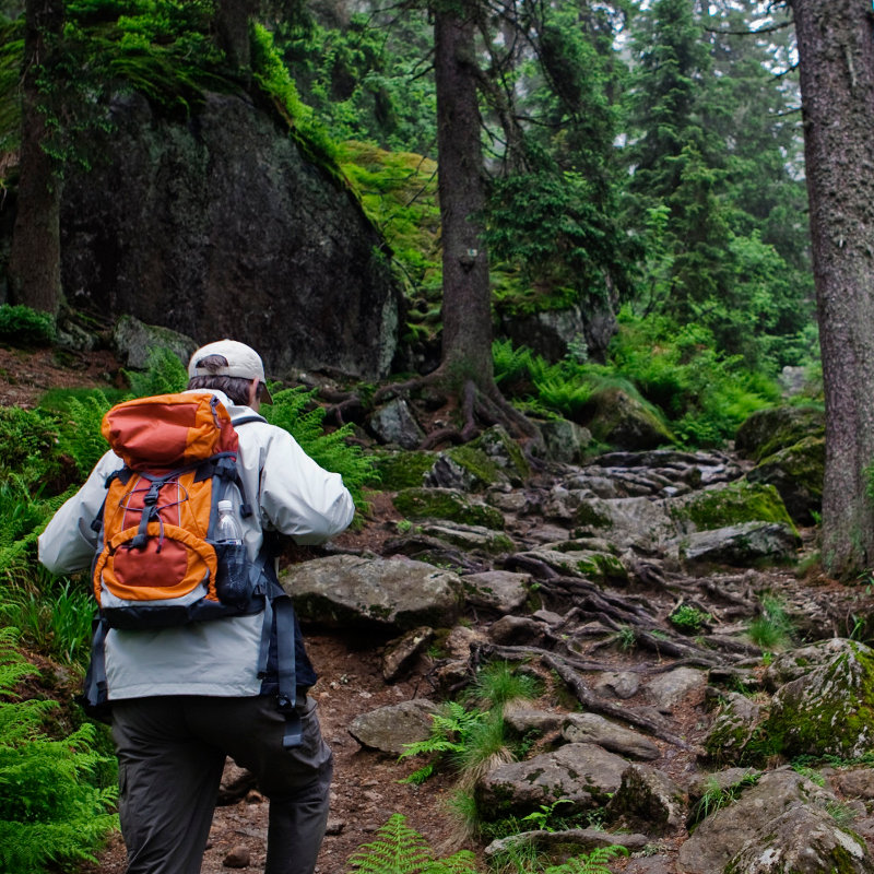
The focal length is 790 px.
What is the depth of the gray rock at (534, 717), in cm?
468.0
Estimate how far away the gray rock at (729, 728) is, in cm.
409.8
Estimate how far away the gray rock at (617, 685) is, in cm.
534.0
